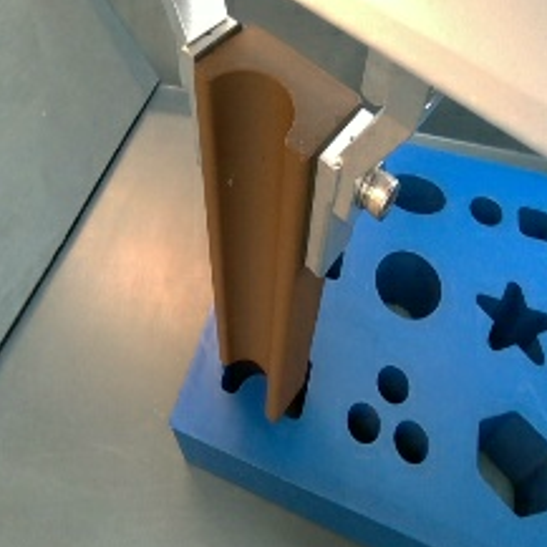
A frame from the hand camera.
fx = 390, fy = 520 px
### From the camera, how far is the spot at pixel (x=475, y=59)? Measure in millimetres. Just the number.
70

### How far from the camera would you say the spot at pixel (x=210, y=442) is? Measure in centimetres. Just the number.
21.8

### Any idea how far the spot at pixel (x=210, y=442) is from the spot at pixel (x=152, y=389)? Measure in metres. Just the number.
0.087

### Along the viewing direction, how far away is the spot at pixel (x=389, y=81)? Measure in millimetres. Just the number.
96

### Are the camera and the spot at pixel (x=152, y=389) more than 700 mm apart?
nope

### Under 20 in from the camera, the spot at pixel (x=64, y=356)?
yep

